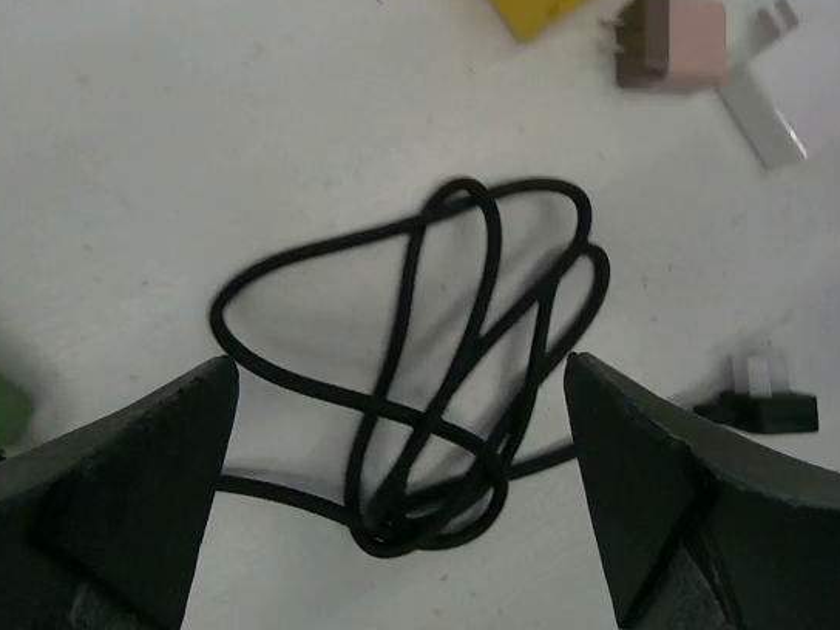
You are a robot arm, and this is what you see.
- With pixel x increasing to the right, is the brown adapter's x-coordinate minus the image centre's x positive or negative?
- positive
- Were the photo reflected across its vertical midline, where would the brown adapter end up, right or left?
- left
